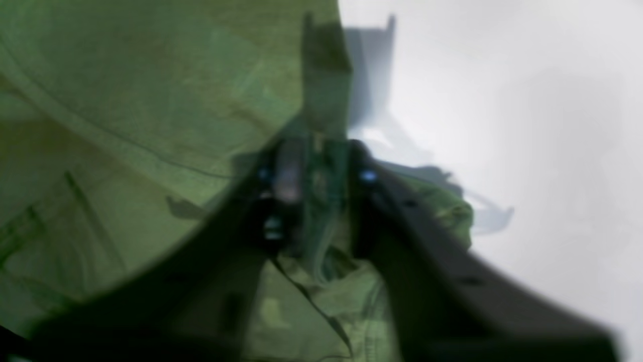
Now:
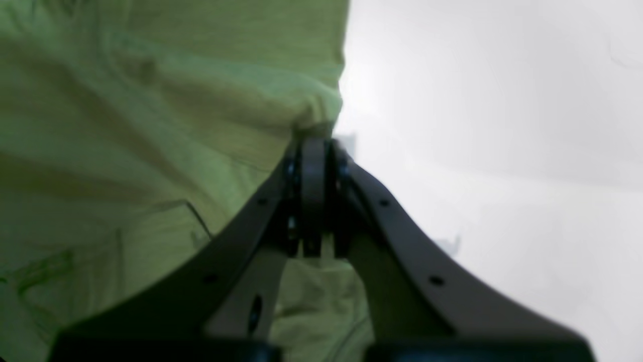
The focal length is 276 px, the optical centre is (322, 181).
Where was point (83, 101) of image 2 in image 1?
out of view
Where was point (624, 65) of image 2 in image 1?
out of view
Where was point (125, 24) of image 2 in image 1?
out of view
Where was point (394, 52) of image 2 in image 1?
out of view
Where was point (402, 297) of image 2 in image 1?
on the gripper
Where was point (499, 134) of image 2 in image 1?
out of view
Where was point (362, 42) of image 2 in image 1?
out of view
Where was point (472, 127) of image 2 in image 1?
out of view
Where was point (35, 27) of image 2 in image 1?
out of view
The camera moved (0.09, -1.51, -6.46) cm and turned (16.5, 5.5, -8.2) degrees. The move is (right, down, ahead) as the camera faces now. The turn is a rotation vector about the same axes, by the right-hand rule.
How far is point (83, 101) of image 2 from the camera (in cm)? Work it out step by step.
Match in image 1: out of view, so can't triangulate
Estimated depth ≈ 15.8 cm
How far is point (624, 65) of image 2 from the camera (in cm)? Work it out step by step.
Match in image 1: out of view, so can't triangulate
Estimated depth ≈ 17.5 cm
